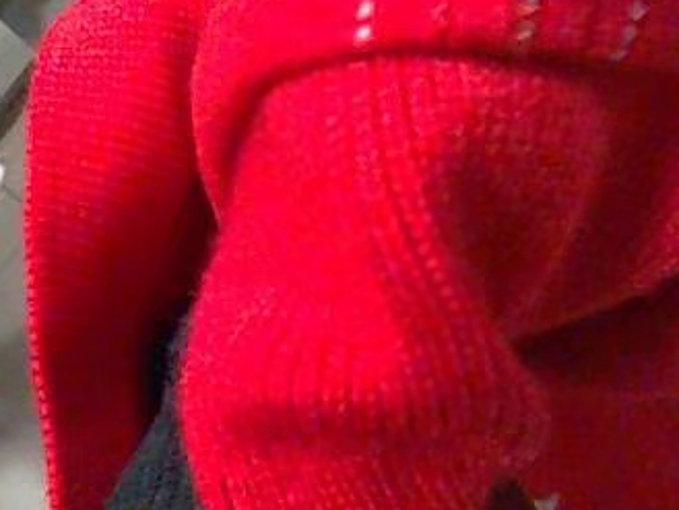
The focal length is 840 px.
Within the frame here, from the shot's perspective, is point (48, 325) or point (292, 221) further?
point (48, 325)

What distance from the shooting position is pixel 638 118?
6.2 cm

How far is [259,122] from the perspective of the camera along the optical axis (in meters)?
0.061

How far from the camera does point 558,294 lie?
0.214ft

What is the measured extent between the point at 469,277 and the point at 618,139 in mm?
16

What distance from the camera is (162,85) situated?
0.077m

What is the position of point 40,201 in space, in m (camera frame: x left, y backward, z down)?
(0.028, -0.076, -0.005)

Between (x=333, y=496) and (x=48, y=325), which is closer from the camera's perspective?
(x=333, y=496)

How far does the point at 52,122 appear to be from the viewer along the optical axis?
76 millimetres

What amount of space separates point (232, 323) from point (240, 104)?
1.7 cm

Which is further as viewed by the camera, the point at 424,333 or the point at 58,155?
the point at 58,155

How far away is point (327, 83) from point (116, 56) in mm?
31

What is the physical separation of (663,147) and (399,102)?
0.86 inches

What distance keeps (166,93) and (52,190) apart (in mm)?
14

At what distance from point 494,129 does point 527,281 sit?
0.47 inches

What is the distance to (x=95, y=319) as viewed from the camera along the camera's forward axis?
8.0 centimetres

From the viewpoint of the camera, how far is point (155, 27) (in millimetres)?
76

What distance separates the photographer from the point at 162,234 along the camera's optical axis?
3.21 inches

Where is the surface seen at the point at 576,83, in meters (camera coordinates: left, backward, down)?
(-0.015, -0.057, -0.011)

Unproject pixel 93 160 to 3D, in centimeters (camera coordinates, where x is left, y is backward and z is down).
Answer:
(2.3, -7.7, -0.9)

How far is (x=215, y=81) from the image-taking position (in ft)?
0.204
